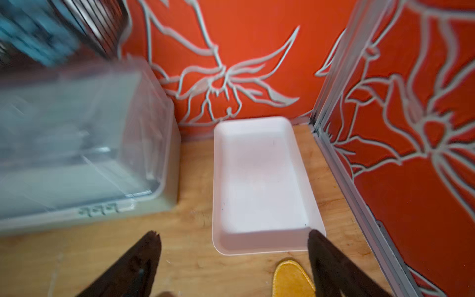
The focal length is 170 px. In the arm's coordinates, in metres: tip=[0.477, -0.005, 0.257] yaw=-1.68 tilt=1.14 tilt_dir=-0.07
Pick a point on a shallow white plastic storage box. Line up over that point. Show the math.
Shallow white plastic storage box: at (89, 134)
Where the gripper would land: (242, 271)
Offset right in the picture ≈ -0.187 m
Offset up in the picture ≈ 0.119 m
Picture right, in the arm's axes = (cos(yaw), sin(yaw)) = (cos(-1.68), sin(-1.68)) = (-0.109, -0.994)
Picture up, in the arm's axes = (-sin(yaw), cos(yaw)) = (0.994, -0.109)
Move = offset right × picture right + offset up × picture up = -0.187 × (-0.109, -0.994) + 0.119 × (0.994, -0.109) = (0.139, 0.173) m
Goal = tip + move = (0.477, -0.005) + (0.139, 0.173) = (0.616, 0.168) m
Length of the move = √(0.139² + 0.173²) = 0.222 m
Lined up before the move (within 0.02 m)? 0.222 ≥ 0.02, so no
